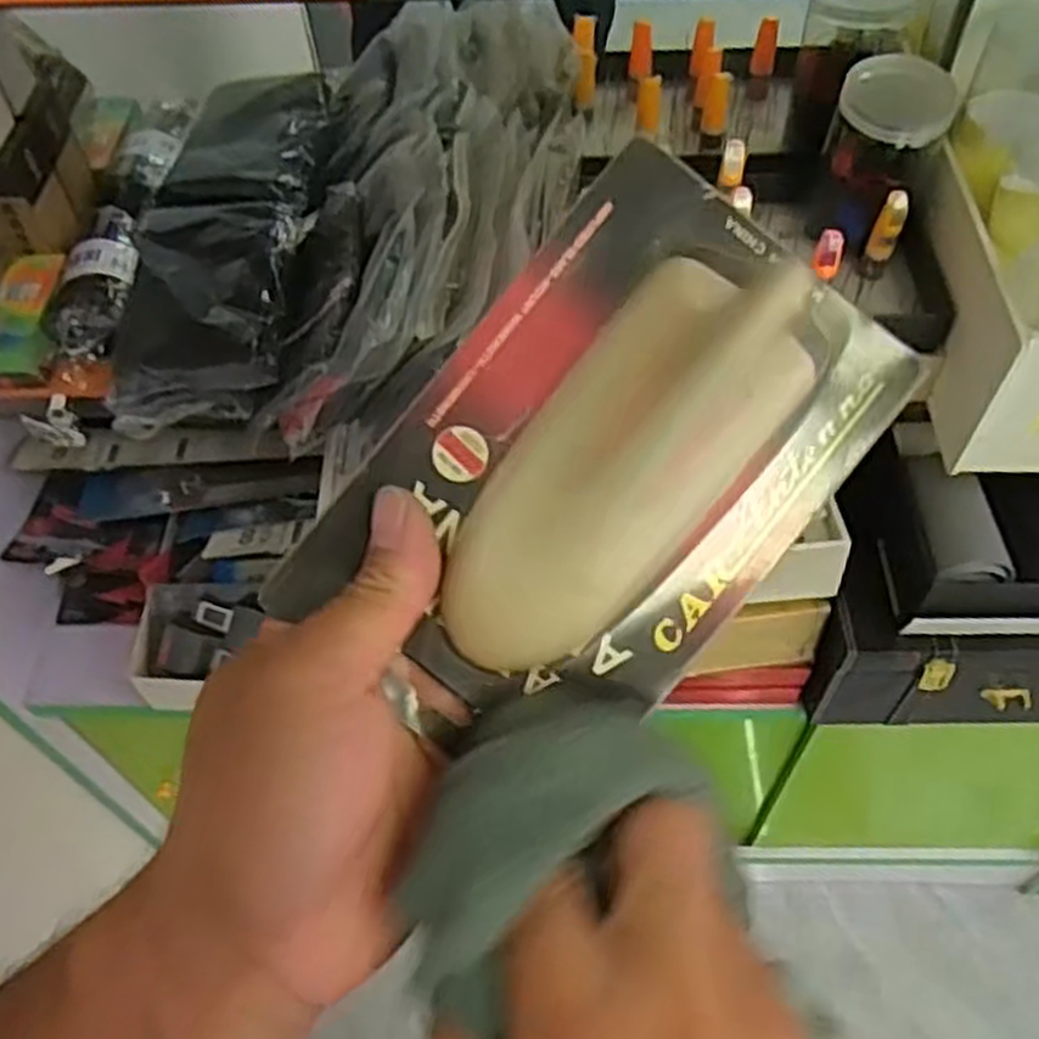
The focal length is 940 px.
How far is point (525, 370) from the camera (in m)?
0.221
